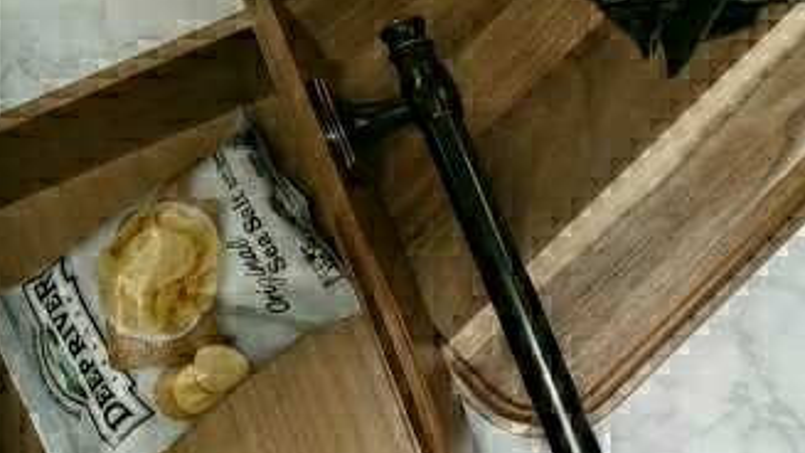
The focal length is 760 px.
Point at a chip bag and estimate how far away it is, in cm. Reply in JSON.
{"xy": [163, 308], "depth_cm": 37.7}
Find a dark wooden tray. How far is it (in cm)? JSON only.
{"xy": [717, 183], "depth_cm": 43.3}
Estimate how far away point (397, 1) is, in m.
0.457
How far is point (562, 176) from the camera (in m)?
0.437
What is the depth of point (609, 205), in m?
0.434
